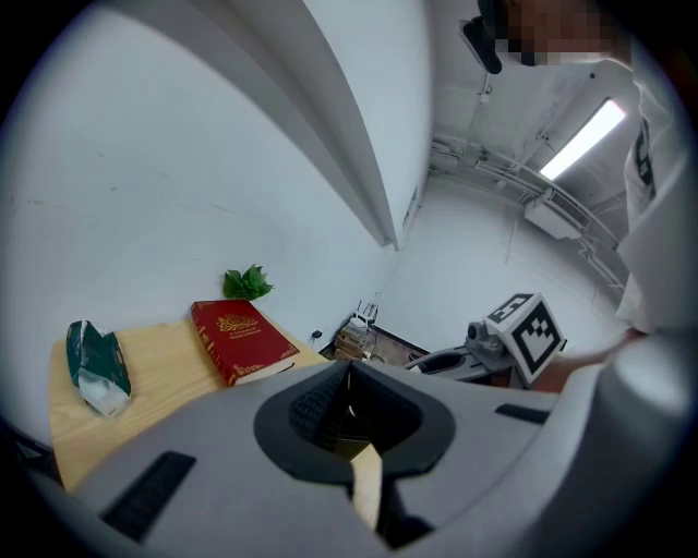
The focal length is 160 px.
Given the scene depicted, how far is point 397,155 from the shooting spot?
818 millimetres

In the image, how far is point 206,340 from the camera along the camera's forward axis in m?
0.282

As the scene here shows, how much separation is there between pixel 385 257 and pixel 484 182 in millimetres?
2295

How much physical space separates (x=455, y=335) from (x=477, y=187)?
2.658m

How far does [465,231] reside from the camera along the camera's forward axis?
2.401 metres

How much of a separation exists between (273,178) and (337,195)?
0.401 meters

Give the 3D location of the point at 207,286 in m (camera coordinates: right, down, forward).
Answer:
(-0.403, 0.020, 0.384)

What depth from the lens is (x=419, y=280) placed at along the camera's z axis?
2.595 metres

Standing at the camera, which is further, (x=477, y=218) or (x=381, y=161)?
(x=477, y=218)

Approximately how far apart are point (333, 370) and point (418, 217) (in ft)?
10.007

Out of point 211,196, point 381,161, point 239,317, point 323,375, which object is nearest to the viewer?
point 323,375

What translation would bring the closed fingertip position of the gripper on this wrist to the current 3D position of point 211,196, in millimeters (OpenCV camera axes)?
(-340, -252, 192)

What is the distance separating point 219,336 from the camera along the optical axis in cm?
30.8

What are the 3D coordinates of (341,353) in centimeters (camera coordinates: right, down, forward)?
(-8.6, 85.8, 178.5)

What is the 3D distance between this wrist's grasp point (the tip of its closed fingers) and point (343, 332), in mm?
1781

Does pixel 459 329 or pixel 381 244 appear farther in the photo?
pixel 459 329

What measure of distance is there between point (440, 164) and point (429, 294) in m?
2.226

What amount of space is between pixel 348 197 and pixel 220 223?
698 mm

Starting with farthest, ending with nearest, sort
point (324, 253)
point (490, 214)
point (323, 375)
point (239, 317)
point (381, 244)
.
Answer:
point (490, 214)
point (381, 244)
point (324, 253)
point (239, 317)
point (323, 375)

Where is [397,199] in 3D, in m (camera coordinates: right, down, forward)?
(0.388, -0.639, 1.226)

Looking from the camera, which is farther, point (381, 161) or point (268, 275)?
point (381, 161)

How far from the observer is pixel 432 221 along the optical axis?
2.577 metres

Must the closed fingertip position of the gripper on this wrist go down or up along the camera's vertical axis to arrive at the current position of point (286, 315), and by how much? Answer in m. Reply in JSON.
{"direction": "down", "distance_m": 0.138}

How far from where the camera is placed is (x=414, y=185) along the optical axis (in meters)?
1.741

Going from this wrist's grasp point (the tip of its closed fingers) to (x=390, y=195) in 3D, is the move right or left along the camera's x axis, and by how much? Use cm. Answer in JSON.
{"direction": "right", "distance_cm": 27.0}

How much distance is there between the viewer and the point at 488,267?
225.9 centimetres

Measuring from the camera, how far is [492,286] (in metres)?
2.222
